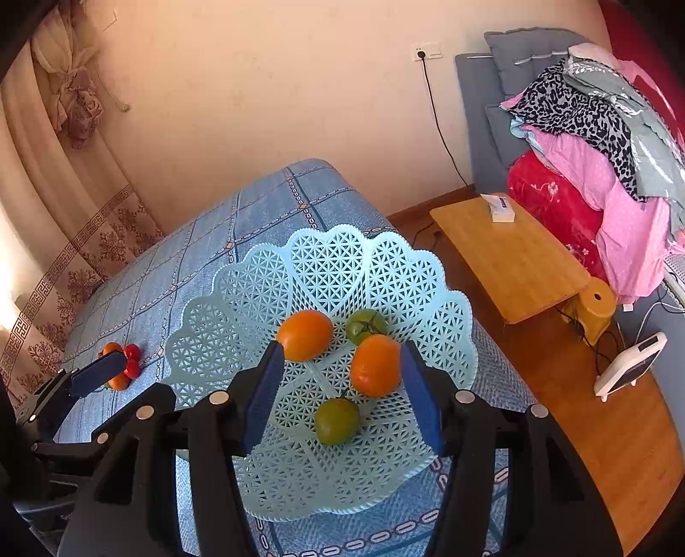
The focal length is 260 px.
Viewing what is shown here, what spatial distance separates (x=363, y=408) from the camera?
6.35 inches

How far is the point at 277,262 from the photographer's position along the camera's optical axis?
23.8 centimetres

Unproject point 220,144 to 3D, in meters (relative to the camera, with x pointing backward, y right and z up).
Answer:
(-0.970, -0.528, 0.608)

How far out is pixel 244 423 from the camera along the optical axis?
0.224 ft

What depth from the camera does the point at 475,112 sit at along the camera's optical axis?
101.8cm

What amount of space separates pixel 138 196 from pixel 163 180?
16.4 centimetres

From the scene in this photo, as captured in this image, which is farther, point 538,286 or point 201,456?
point 538,286

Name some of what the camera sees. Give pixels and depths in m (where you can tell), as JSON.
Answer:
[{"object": "wooden stool", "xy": [593, 309]}, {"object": "pale blue lattice basket", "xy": [214, 343], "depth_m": 0.202}, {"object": "curtain", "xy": [64, 257]}, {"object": "white box", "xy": [499, 208], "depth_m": 0.827}, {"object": "low wooden table", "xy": [514, 257], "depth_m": 0.720}]

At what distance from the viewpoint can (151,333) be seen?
0.315 metres

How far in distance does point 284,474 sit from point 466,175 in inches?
64.83

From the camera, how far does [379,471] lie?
10.6 centimetres

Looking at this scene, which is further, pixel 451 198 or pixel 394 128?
pixel 451 198

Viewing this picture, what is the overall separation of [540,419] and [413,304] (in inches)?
5.27

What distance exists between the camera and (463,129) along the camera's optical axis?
116.4cm

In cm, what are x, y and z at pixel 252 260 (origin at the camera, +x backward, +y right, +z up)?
(-23.2, -8.0, 1.9)

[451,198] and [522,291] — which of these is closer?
[522,291]

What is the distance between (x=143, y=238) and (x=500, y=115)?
182.8 centimetres

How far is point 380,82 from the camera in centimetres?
94.8
